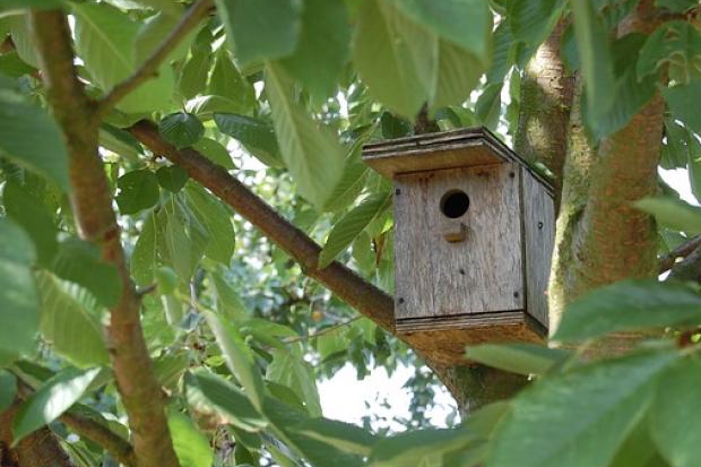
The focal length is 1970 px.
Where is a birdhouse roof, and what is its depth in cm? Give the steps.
Pixel: (439, 153)
Edge pixels: (362, 155), (522, 160)
Span in the image = √((522 - 362)² + (160 - 155)²) = 160 px
Real span ≈ 18.3 cm
Distance = focal length × real span / span in the image = 1970 × 18.3 / 160 = 225.3 cm
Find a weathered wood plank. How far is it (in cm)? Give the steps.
Pixel: (537, 244)
Edge pixels: (534, 176), (539, 322)
Span in the image = √((539 - 534)² + (322 - 176)²) = 146 px
Real span ≈ 17.0 cm
Distance = focal length × real span / span in the image = 1970 × 17.0 / 146 = 229.4 cm
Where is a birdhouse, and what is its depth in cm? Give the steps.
Pixel: (466, 241)
Edge pixels: (446, 132), (486, 340)
Span in the image = √((486 - 446)² + (340 - 132)²) = 212 px
Real span ≈ 24.4 cm
Distance = focal length × real span / span in the image = 1970 × 24.4 / 212 = 226.7 cm
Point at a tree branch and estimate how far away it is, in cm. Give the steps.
Pixel: (273, 226)
Edge pixels: (139, 122), (392, 319)
Span in the image = √((392 - 139)² + (319 - 122)²) = 321 px
Real span ≈ 35.4 cm
Distance = focal length × real span / span in the image = 1970 × 35.4 / 321 = 217.3 cm
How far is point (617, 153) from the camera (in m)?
1.76
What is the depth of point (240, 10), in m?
1.26
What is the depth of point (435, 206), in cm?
230.5
